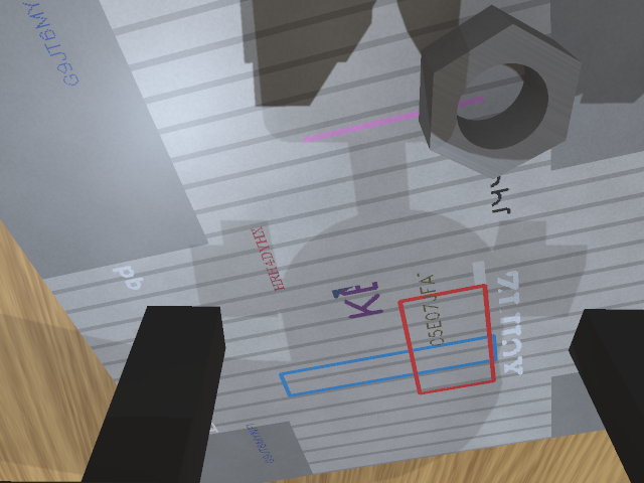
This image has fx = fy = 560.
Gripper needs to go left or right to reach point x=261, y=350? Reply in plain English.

Left, I think.

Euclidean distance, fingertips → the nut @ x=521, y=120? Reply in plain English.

I'd put it at 64 mm.

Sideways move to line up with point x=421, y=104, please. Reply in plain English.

Close to 10 mm to the right.

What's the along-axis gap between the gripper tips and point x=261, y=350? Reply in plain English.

58 mm ahead.

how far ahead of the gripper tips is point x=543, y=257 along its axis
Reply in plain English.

Roughly 60 mm ahead of the tips.

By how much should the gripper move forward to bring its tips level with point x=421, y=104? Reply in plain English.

About 56 mm along the axis.

